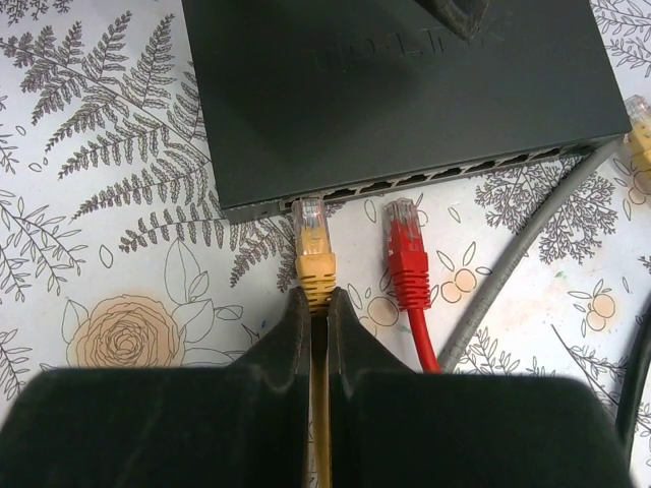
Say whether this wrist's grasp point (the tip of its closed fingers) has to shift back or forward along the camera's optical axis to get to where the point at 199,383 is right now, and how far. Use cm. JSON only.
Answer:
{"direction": "back", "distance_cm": 11.5}

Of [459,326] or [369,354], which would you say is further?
[459,326]

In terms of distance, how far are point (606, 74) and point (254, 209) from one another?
0.15 metres

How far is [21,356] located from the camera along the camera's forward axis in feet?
0.48

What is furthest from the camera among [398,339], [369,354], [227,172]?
[398,339]

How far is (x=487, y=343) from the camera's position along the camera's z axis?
0.526 feet

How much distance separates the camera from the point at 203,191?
16.1 centimetres

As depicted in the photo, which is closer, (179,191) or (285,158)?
(285,158)

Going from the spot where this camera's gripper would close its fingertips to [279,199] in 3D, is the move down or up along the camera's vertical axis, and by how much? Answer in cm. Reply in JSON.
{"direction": "up", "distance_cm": 3.6}

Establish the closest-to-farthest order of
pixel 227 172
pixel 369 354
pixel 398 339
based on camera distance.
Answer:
pixel 369 354 → pixel 227 172 → pixel 398 339

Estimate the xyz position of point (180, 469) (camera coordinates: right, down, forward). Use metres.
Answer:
(-0.011, 0.017, 0.030)

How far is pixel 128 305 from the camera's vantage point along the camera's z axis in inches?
5.97

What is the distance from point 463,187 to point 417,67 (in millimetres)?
53

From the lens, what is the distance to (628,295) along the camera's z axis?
16.8cm

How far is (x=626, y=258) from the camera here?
17.1 cm

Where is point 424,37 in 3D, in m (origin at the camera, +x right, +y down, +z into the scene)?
(0.038, -0.080, 0.151)

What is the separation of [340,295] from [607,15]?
0.620 feet

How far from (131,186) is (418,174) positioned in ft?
0.37

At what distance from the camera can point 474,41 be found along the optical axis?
152mm

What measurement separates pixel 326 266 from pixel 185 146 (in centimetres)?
7.8

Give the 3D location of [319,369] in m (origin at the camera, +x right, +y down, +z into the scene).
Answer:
(-0.002, 0.040, 0.132)

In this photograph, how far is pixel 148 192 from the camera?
15.9cm

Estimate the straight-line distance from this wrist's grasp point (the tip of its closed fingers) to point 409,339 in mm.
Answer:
39

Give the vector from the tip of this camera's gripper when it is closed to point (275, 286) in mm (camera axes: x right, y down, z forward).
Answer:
(-18, -4, 8)

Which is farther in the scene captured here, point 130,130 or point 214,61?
point 130,130

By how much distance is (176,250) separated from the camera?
15.6cm

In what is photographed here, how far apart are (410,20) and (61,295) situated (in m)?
0.17
